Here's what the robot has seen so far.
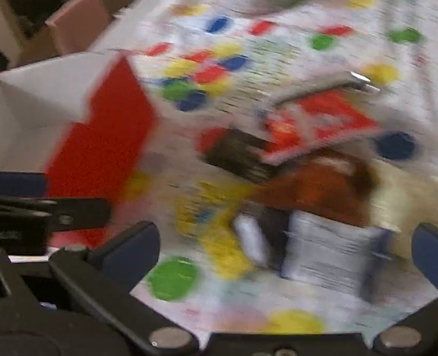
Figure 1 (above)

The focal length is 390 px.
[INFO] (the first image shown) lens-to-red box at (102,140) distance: 39.9cm
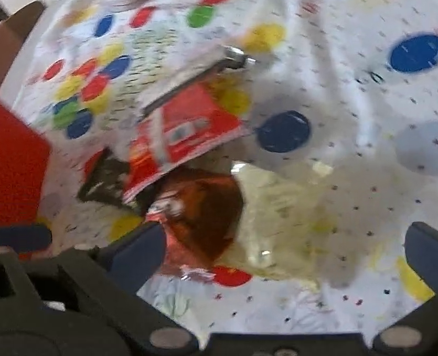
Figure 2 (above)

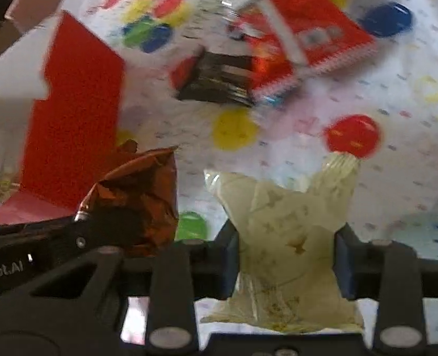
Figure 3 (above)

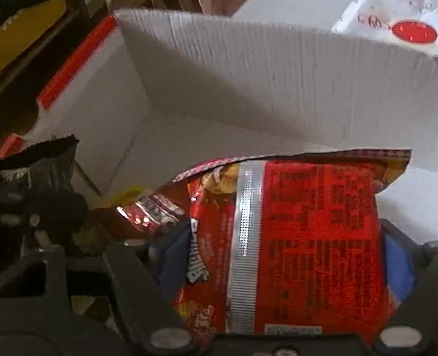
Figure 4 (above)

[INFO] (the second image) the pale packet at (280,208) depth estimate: 22.2cm
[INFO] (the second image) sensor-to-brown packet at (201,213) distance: 23.7cm
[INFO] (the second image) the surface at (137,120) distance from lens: 39.6cm
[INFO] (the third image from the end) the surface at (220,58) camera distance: 35.6cm
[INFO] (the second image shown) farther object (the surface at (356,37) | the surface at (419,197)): the surface at (356,37)
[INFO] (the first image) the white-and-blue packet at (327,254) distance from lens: 27.1cm
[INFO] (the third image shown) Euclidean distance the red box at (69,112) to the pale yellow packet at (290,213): 29.3cm
